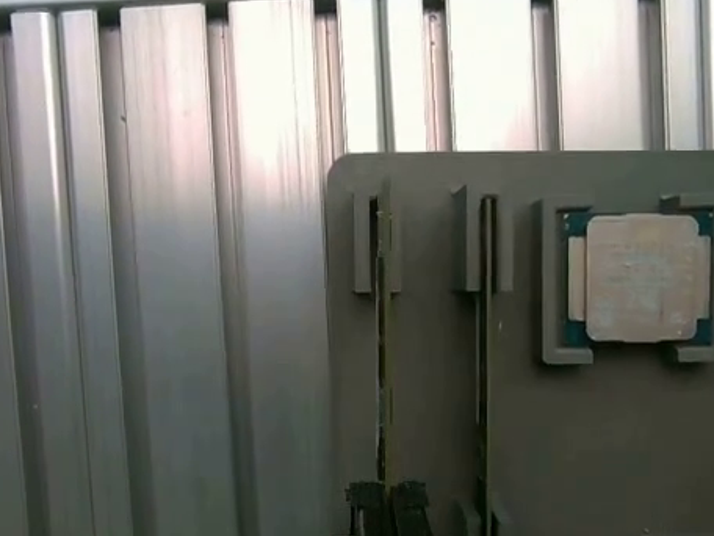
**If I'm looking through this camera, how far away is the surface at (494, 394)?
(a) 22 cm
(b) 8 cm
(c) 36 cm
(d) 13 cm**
(a)

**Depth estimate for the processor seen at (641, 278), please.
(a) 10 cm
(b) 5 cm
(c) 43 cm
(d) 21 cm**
(d)

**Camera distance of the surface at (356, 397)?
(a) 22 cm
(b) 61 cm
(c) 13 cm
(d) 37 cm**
(a)

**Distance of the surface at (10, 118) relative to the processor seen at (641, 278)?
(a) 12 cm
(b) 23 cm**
(b)

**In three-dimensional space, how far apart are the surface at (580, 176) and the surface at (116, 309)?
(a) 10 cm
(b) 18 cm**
(b)

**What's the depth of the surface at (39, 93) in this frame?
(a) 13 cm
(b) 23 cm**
(b)

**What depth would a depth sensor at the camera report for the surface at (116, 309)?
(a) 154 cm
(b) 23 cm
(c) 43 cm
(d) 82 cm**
(b)

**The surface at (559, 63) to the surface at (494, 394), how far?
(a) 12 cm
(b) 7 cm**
(a)

